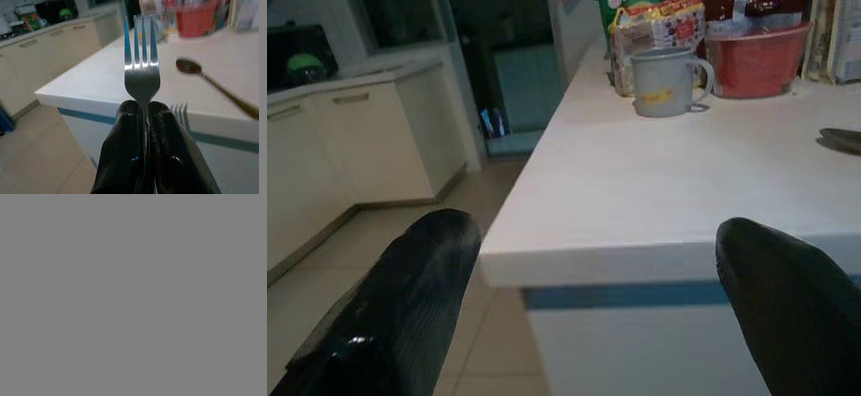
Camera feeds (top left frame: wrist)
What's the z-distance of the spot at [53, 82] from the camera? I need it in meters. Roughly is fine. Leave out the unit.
0.39

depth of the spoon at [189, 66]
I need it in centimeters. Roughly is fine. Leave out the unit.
28

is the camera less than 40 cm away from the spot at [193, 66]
Yep

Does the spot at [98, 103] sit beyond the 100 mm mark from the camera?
Yep

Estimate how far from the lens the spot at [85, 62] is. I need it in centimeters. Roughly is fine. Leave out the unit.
47

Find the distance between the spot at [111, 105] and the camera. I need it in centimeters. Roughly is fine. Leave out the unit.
26

